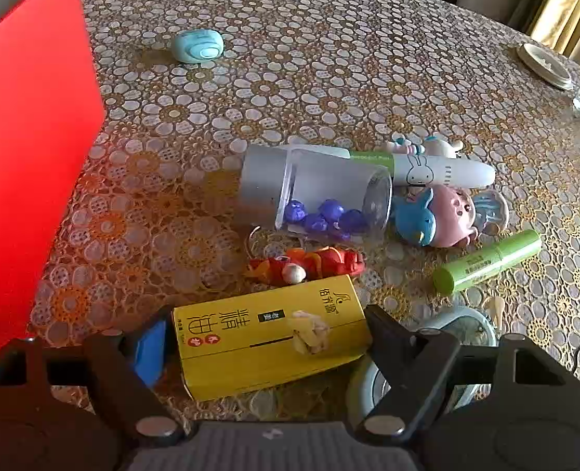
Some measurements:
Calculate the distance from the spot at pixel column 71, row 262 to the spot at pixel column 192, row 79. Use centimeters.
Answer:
15.5
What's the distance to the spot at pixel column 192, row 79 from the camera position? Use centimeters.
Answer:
25.3
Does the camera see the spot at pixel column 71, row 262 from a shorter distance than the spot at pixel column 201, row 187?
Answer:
yes
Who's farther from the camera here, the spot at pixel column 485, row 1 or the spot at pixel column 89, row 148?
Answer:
spot at pixel column 485, row 1
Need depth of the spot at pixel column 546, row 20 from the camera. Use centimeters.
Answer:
112.1
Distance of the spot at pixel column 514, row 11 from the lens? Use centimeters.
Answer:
125.0
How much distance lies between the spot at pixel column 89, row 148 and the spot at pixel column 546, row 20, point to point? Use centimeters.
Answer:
167.3
